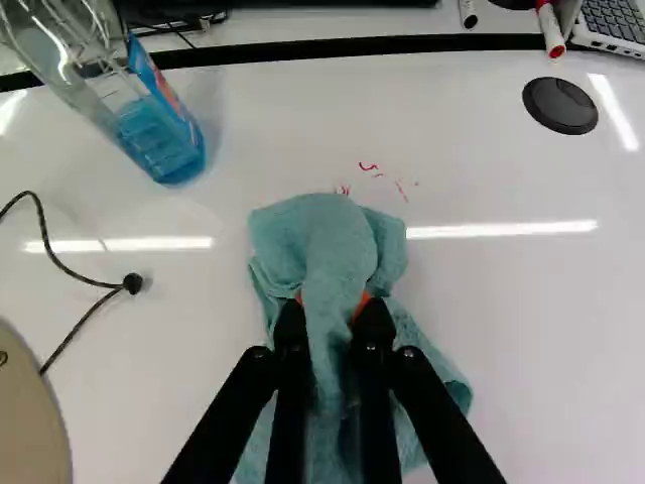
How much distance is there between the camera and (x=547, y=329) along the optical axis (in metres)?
0.201

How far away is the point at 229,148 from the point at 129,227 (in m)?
0.127

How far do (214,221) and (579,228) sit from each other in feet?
1.173

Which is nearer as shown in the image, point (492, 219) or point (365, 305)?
point (365, 305)

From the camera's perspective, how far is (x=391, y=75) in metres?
0.294

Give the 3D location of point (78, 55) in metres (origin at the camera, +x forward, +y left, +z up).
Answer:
(0.136, 0.152, 0.117)

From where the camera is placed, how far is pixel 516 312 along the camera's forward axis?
0.206 m

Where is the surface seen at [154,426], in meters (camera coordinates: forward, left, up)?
(0.181, 0.135, -0.134)

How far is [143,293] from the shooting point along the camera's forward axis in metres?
0.214

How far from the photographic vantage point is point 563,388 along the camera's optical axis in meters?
0.187

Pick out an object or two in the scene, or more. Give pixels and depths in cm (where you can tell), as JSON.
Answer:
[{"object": "green towel", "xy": [337, 236], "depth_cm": 14.2}, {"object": "red-capped marker", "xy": [549, 28], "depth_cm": 29.6}, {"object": "cord", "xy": [71, 335]}, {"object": "blue label", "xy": [161, 87], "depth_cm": 19.2}]

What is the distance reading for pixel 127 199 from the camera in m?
0.243

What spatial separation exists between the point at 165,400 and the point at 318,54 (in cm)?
40.9

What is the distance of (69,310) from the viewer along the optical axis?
21.0 cm

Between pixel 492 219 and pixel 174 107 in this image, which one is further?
pixel 492 219

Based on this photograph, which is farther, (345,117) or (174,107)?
(345,117)

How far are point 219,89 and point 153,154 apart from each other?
0.143m

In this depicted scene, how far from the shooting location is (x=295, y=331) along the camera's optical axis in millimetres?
122
